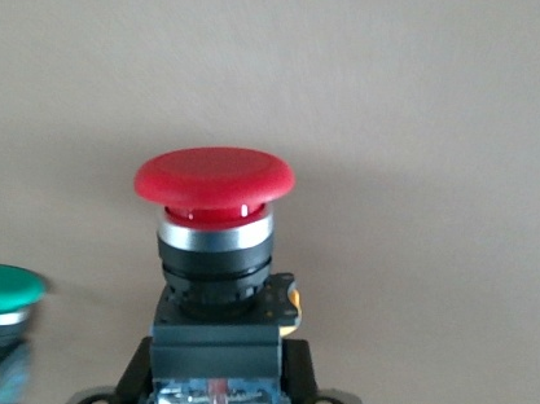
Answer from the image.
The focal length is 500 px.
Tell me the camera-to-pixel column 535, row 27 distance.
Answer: 24.5 centimetres
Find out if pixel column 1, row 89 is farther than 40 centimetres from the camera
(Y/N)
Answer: N
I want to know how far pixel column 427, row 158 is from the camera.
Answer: 25.5 centimetres
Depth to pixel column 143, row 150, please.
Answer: 24.9 centimetres
